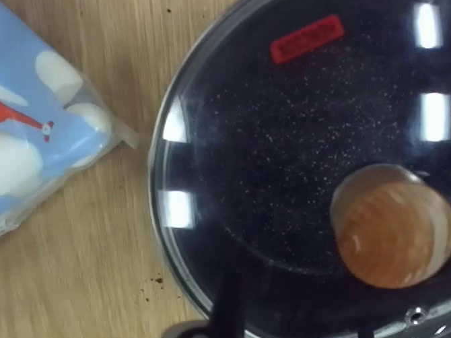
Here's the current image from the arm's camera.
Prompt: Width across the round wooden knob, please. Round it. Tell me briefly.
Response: For the round wooden knob, the width is 0.04 m.

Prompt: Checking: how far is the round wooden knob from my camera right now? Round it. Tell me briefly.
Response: Looking through the camera, the round wooden knob is about 0.14 m away.

